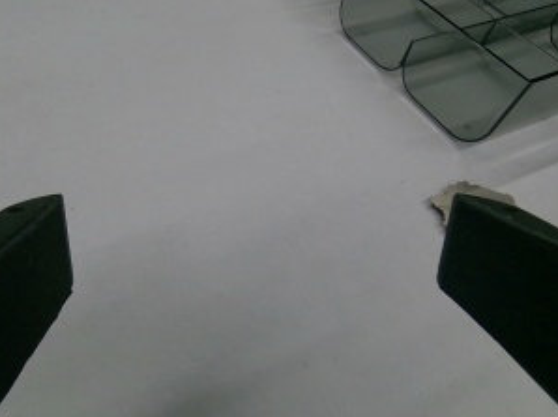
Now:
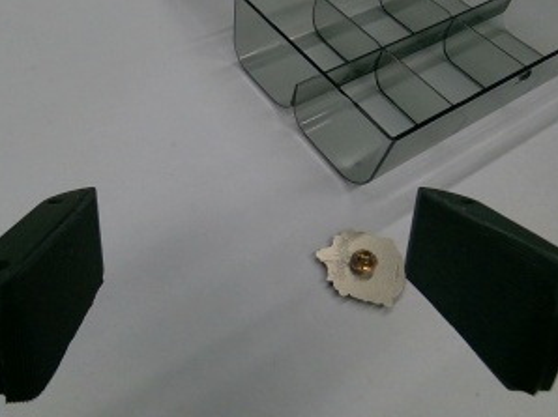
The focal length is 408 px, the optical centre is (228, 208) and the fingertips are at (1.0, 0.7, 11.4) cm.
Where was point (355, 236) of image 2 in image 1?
[469, 189]
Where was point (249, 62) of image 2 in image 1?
[354, 30]
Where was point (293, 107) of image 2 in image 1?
[401, 68]
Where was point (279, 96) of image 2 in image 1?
[386, 60]
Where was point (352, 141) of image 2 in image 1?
[465, 102]
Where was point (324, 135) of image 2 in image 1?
[434, 96]
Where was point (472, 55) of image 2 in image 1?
out of view
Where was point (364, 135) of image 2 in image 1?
[480, 94]
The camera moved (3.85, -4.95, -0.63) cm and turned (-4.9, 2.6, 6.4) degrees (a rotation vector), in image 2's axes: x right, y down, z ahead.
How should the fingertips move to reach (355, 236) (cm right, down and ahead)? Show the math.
Match in image 1: (469, 189)
Lens distortion: small
Without the rotation = (469, 189) rotated by (4.9, -2.6, -6.4) degrees = (442, 129)
Disparity in y = 129 − 236 = -107 px
Pixels from centre = 129 − 208 = -79 px
Depth = (focal length × move down − pixels from centre × move ahead) ÷ disparity = (408 × (-4.95) − (-79) × (-0.63)) ÷ (-107) = (-2019.6 − 49.77) ÷ (-107) = -2069.37 ÷ (-107) = 19.3 cm
Right of the camera = (x − centre x) × depth ÷ focal length = (355 − 228) × 19.3 ÷ 408 = 6.0 cm
Down from the camera = (y − centre y) × depth ÷ focal length = (236 − 208) × 19.3 ÷ 408 = 1.3 cm
From the fingertips = (right, down, depth) − fingertips = (6.0, 1.3, 19.3) − (1.0, 0.7, 11.4) = (5.0, 0.6, 7.9) cm
Between the fingers? no
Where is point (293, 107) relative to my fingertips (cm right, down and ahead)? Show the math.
Match in image 1: (401, 68)
Lens distortion: small
Without the rotation = (401, 68) rotated by (4.9, -2.6, -6.4) degrees = (366, 13)
Disparity in y = 13 − 107 = -94 px
Pixels from centre = 13 − 208 = -195 px
Depth = (focal length × move down − pixels from centre × move ahead) ÷ disparity = (408 × (-4.95) − (-195) × (-0.63)) ÷ (-94) = (-2019.6 − 122.85) ÷ (-94) = -2142.45 ÷ (-94) = 22.8 cm
Right of the camera = (x − centre x) × depth ÷ focal length = (293 − 228) × 22.8 ÷ 408 = 3.6 cm
Down from the camera = (y − centre y) × depth ÷ focal length = (107 − 208) × 22.8 ÷ 408 = -5.6 cm
From the fingertips = (right, down, depth) − fingertips = (3.6, -5.6, 22.8) − (1.0, 0.7, 11.4) = (2.6, -6.3, 11.4) cm
Between the fingers? no
